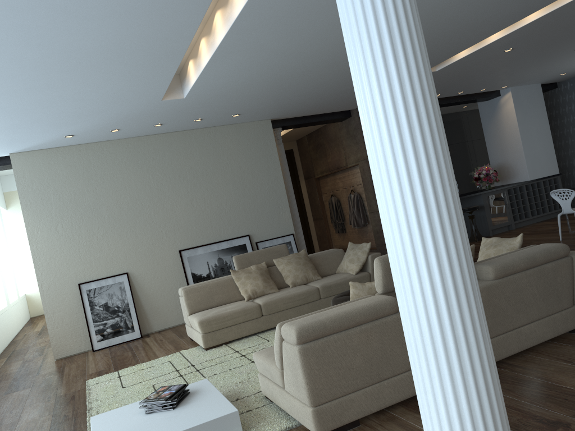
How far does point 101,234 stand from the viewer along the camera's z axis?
24.3 feet

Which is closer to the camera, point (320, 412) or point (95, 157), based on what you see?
point (320, 412)

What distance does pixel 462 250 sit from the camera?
39.9 inches

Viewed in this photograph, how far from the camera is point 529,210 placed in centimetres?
1076

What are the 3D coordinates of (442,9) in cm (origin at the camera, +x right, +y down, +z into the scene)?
(152, -202, 488)

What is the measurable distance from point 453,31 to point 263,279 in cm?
373

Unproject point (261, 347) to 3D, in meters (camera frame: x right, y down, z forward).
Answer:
(-0.27, 1.40, 5.29)

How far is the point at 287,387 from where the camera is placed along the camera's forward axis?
3.24m

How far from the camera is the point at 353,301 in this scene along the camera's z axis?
11.2 ft

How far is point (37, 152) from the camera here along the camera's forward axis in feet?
23.5

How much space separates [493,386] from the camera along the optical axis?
1.02m

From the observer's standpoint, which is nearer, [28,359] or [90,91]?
[90,91]

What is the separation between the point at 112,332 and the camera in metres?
7.21

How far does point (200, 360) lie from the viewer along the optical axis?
531 centimetres

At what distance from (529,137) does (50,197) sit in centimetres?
955

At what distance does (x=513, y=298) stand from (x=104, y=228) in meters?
5.82

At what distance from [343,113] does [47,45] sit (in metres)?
6.39

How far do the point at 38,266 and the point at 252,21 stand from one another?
493cm

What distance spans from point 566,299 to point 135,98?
4707 mm

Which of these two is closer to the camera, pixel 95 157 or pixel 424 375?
pixel 424 375

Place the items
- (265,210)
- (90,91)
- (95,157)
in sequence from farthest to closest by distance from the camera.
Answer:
1. (265,210)
2. (95,157)
3. (90,91)

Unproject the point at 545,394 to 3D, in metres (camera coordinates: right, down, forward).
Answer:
(1.53, 1.06, 2.94)

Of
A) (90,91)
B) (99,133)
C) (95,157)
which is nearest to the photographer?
(90,91)
